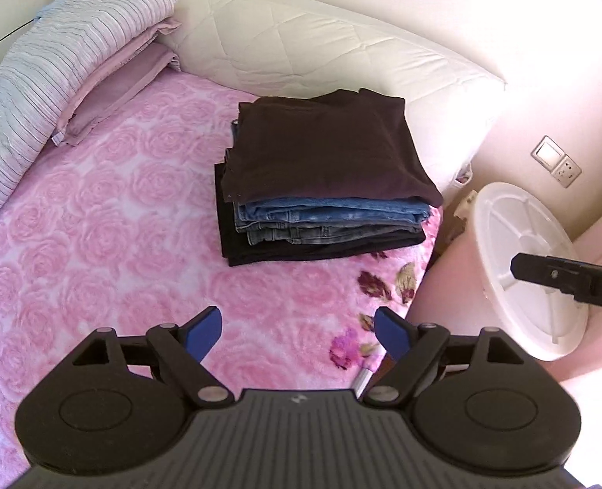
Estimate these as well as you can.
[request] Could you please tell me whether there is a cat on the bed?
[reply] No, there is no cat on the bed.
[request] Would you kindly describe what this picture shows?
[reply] A black gripper with blue-tipped fingers faces a stack of folded dark and denim clothes on a bed with a pink rose-patterned cover, with pillows at the upper left and a pink container with a white lid on the right.
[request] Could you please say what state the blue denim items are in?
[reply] Folded and stacked
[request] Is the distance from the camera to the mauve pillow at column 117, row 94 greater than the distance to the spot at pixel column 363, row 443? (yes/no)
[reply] Yes.
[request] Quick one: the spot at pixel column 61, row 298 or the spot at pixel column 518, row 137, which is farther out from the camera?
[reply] The spot at pixel column 518, row 137.
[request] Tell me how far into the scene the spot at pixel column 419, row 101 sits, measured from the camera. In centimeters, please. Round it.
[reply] 57 centimetres.
